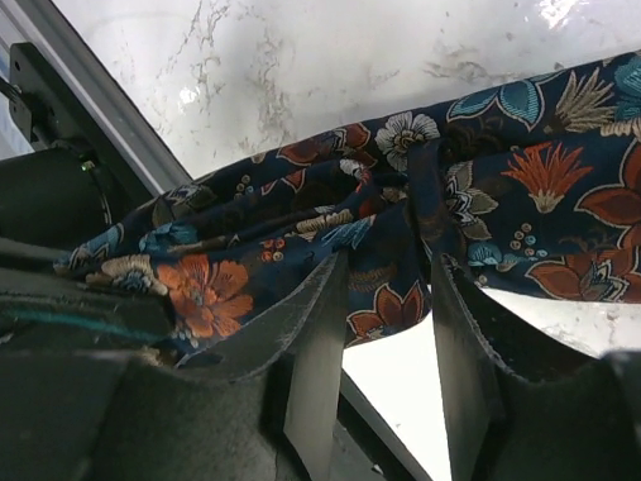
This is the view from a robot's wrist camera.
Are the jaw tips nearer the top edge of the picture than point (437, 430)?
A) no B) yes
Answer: B
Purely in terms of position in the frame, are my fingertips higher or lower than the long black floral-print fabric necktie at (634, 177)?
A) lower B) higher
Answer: A
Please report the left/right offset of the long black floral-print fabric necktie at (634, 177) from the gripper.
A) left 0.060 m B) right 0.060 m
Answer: B
